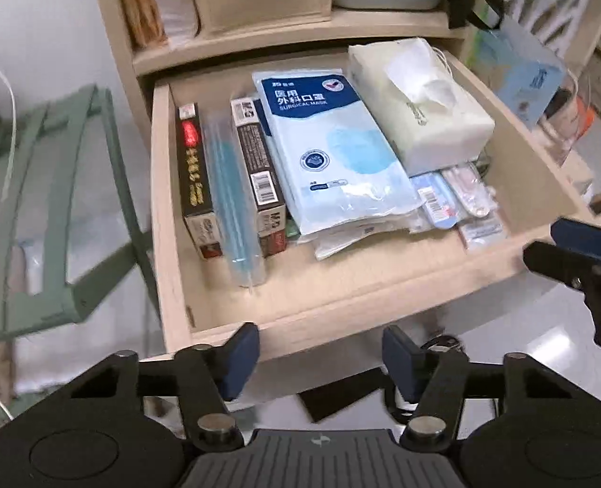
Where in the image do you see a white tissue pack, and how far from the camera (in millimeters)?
(418, 96), 275 millimeters

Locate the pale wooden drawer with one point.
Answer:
[361,295]

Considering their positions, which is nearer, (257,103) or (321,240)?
(321,240)

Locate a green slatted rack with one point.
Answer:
(29,201)

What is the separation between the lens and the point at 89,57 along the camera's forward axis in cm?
26.5

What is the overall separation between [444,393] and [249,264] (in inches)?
9.38

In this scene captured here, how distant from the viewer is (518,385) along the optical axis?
69 mm

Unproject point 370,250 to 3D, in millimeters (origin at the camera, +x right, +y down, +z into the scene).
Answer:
(65, 6, 329)

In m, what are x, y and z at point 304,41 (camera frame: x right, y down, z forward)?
(0.001, -0.207, 0.322)

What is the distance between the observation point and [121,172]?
30.1 cm

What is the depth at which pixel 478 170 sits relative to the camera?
1.130 ft

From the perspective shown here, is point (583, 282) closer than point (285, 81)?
Yes

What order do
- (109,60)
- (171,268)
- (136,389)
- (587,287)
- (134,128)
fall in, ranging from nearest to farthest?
(136,389) < (587,287) < (171,268) < (109,60) < (134,128)

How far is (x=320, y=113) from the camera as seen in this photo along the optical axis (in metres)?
0.314

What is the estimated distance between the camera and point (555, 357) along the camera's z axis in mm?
1012

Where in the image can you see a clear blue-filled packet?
(228,182)

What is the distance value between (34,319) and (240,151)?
217 mm

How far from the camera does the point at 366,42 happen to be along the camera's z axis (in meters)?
0.356

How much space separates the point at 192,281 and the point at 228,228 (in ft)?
0.211

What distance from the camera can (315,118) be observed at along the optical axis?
1.014ft

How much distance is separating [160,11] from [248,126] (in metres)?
0.148

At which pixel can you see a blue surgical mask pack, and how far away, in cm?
(337, 149), 29.1 cm
